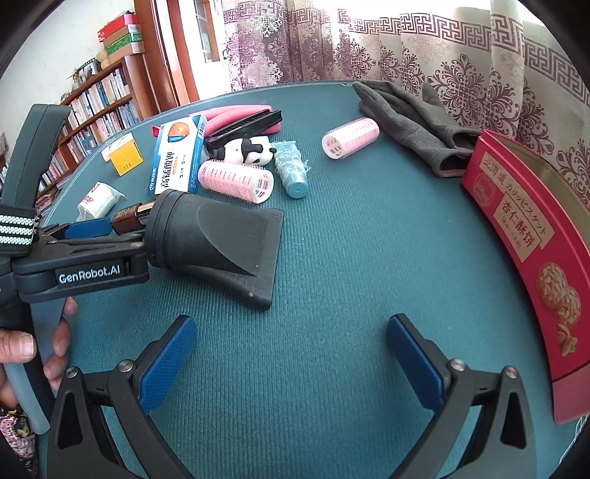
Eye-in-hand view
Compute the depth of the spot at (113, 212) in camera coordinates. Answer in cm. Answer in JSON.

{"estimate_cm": 20.4}

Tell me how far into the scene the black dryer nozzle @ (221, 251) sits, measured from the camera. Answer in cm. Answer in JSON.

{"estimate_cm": 11.4}

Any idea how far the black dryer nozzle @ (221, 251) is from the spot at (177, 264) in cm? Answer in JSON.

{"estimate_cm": 2.8}

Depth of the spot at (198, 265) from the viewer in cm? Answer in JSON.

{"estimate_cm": 11.6}

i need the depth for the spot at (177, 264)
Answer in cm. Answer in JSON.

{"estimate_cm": 11.4}

